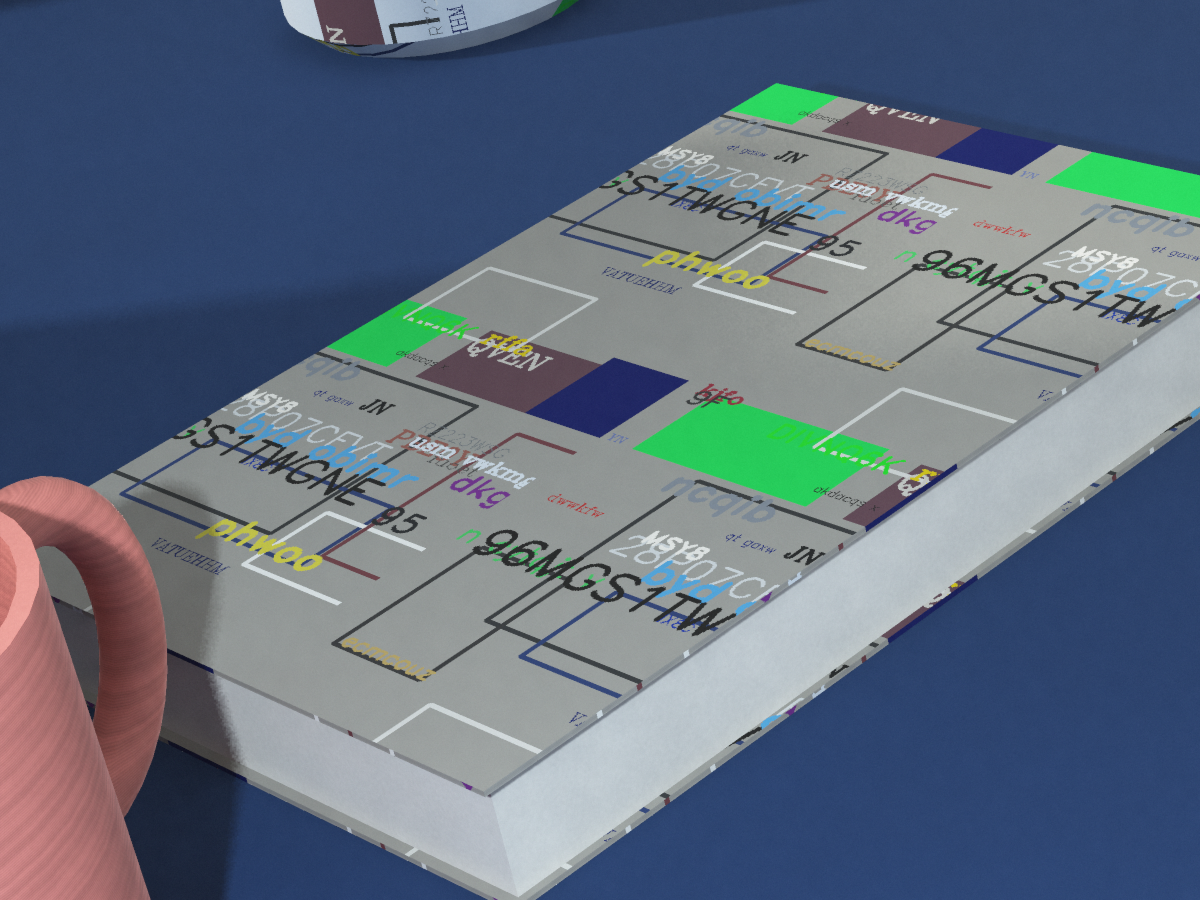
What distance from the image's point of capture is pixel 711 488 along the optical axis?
56.6cm

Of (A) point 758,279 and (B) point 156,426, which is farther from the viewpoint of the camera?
(B) point 156,426

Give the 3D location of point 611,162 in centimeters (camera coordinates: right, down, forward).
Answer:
(0.2, -5.9, 73.8)

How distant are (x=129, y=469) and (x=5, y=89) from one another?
0.258 meters

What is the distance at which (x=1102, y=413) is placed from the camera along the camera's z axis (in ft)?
1.905

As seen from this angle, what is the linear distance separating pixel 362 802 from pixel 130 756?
0.118 feet

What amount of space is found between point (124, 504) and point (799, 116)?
0.528 ft

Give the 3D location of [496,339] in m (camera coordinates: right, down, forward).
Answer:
(-0.018, -0.019, 0.628)

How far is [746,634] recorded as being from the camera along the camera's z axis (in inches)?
21.07

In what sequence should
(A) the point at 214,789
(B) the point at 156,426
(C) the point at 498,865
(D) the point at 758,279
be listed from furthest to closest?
(B) the point at 156,426, (D) the point at 758,279, (A) the point at 214,789, (C) the point at 498,865

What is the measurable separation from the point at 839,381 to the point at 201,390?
0.150 metres

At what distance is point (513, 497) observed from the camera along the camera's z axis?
57.7 cm

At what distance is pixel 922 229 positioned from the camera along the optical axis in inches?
24.84

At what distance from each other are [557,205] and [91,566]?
0.738 ft

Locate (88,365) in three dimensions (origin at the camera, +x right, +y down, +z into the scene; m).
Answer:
(-0.100, -0.017, 0.705)

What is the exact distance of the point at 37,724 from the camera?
0.451 meters

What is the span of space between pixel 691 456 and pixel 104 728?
0.108 m

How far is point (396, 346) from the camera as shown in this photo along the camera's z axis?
2.080 feet

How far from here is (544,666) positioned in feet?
1.737

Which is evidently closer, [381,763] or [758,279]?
[381,763]

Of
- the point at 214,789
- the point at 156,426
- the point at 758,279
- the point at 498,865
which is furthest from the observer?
the point at 156,426

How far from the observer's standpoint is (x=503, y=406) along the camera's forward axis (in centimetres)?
60.5
